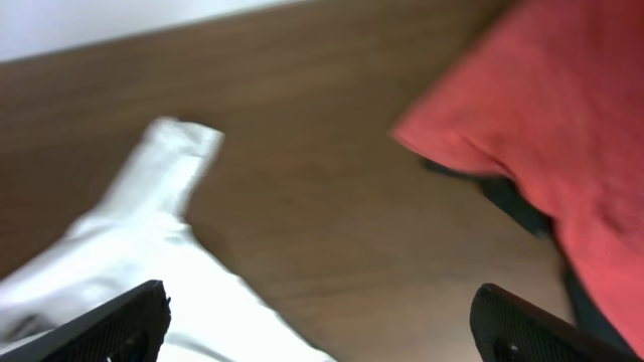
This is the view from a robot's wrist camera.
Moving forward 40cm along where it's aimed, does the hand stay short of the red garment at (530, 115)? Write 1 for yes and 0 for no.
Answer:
0
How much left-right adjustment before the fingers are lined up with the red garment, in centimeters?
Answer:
right: 25.6
